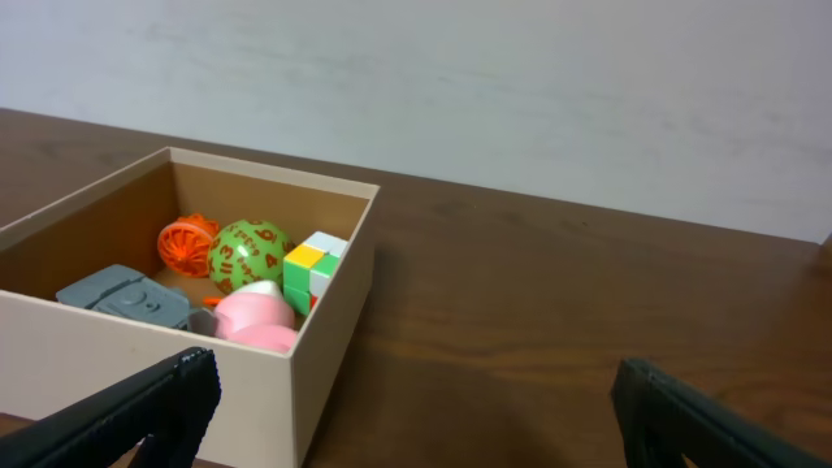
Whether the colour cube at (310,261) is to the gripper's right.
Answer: No
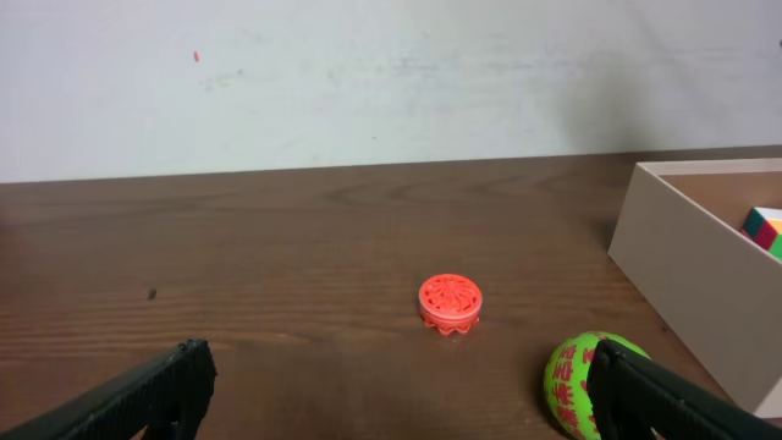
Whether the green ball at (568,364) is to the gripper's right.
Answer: Yes
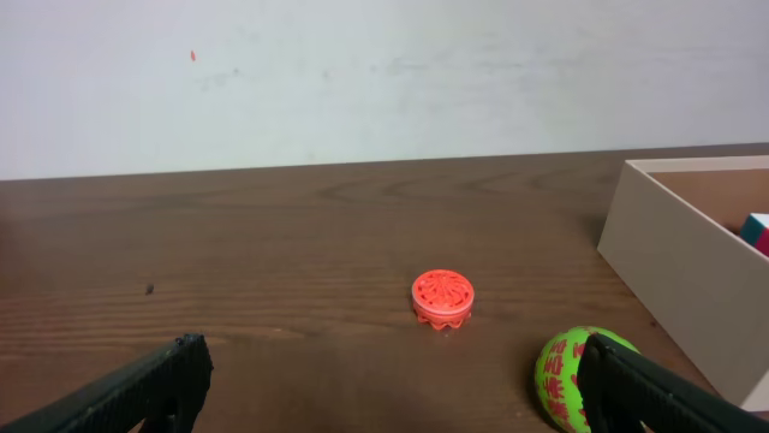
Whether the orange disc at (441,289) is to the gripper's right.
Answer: Yes
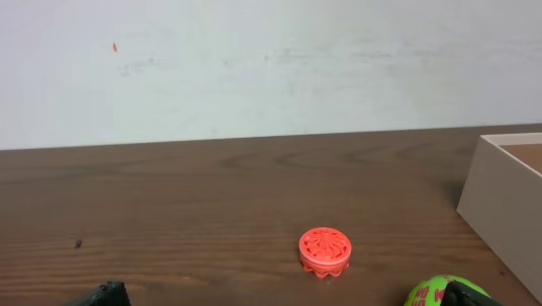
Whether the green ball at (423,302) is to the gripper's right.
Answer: Yes
